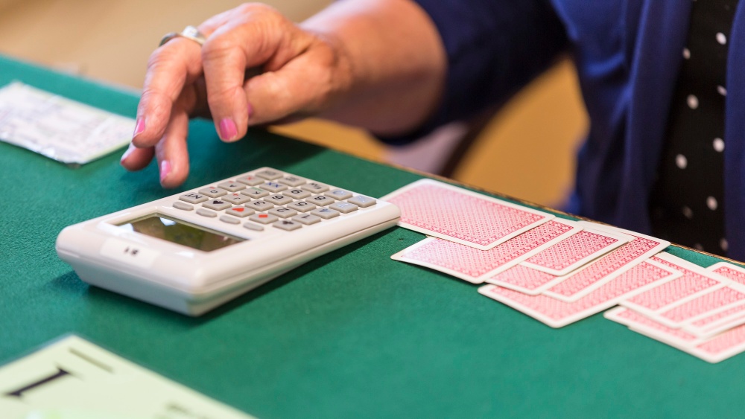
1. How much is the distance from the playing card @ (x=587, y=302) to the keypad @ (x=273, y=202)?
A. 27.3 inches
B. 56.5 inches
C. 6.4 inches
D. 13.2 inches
C
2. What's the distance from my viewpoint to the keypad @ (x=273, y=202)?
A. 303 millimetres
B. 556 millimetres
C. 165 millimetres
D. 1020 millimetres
B
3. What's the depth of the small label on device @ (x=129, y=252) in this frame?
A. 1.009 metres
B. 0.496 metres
B
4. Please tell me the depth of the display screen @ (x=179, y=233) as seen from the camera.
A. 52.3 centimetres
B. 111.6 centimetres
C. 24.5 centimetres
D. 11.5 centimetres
A
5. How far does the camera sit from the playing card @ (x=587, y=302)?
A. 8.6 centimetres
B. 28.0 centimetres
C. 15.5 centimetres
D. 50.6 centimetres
D
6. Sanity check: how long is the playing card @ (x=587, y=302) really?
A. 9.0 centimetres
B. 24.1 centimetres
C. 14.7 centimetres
A
